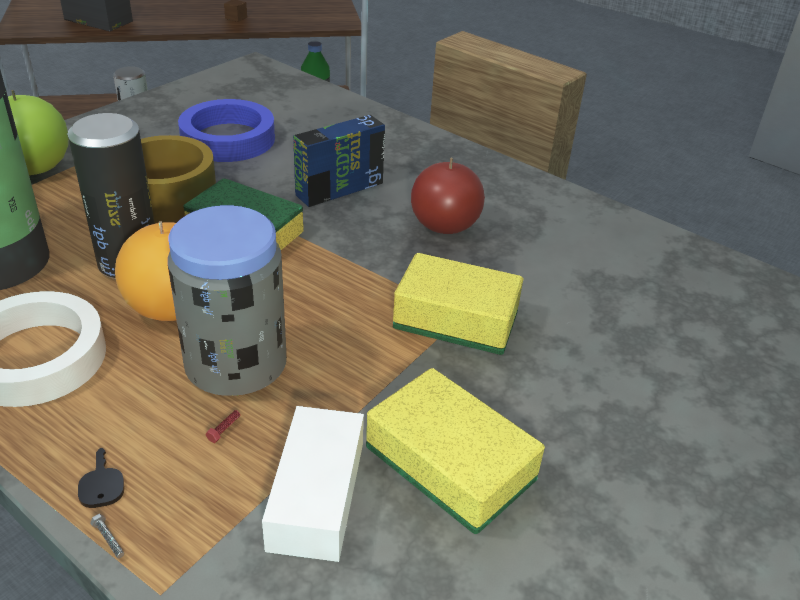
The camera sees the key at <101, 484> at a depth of 0.528 metres.
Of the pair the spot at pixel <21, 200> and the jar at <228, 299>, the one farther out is the spot at pixel <21, 200>.
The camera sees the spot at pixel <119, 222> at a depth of 0.661 metres.
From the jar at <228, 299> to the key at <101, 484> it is 0.145 metres.
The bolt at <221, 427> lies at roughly 0.567 metres from the camera.
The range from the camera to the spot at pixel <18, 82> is 2.517 metres.
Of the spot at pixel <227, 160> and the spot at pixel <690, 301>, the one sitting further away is the spot at pixel <227, 160>.
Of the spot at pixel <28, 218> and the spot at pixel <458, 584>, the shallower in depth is the spot at pixel <458, 584>.
